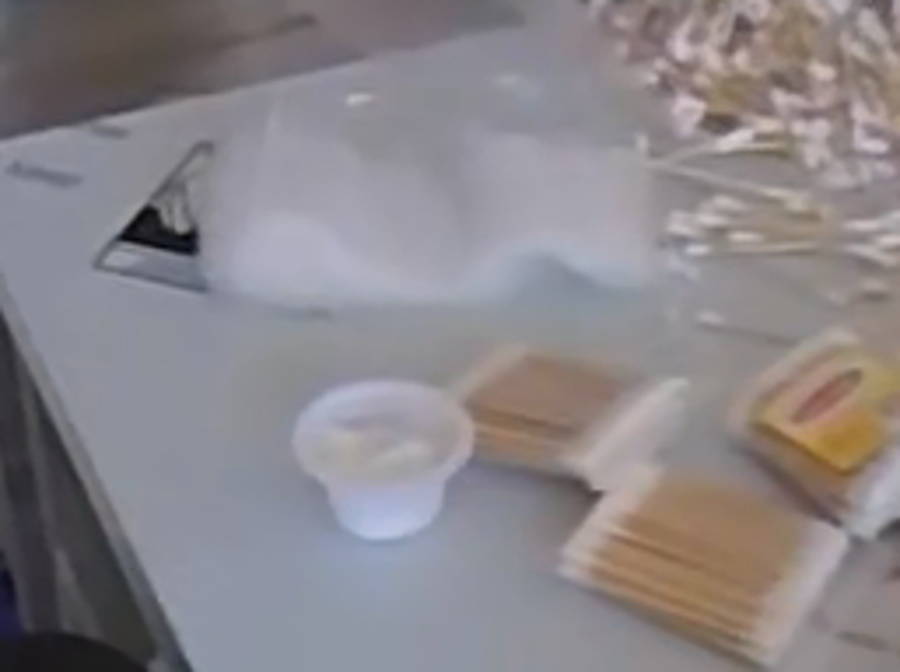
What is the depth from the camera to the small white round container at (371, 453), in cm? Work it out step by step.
Opposite edges: (291, 452), (474, 452)
Physical size across the view: about 5.8 cm
Size in pixels = 474 - 291 = 183 px
Focal length: about 2110 px
Distance from the camera = focal length * physical size / size in pixels = 2110 * 5.8 / 183 = 66.9 cm
